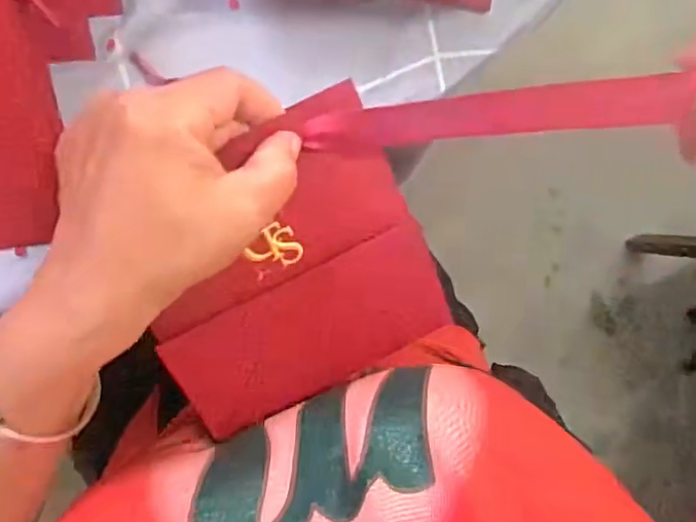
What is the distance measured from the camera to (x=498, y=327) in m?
1.300

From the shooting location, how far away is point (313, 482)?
26.5 cm

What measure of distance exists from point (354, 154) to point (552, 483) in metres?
0.172

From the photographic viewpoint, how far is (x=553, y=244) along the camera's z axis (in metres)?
1.247

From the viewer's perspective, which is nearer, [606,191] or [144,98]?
[144,98]

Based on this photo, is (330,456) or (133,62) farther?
(133,62)

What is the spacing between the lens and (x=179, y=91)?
221mm

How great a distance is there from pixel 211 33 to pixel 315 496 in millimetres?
234

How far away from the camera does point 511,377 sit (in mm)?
590

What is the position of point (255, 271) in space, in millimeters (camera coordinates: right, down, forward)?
(-44, 5, 286)

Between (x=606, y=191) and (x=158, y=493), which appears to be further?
(x=606, y=191)

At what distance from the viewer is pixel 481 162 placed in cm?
123.8

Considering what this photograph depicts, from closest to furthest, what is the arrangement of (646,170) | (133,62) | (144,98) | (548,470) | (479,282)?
(144,98), (548,470), (133,62), (646,170), (479,282)

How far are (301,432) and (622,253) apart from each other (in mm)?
1147

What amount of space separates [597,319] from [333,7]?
114.5 centimetres

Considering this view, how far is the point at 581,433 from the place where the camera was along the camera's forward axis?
1.307 meters

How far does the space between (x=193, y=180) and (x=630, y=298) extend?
1247mm

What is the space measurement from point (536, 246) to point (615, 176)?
204 millimetres

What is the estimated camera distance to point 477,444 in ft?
0.842

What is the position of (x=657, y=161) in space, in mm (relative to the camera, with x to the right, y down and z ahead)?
(593, -190, 1152)

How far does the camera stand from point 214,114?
0.747 ft

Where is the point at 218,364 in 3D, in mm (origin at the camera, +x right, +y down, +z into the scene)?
(-64, 51, 295)

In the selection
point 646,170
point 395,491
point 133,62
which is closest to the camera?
point 395,491
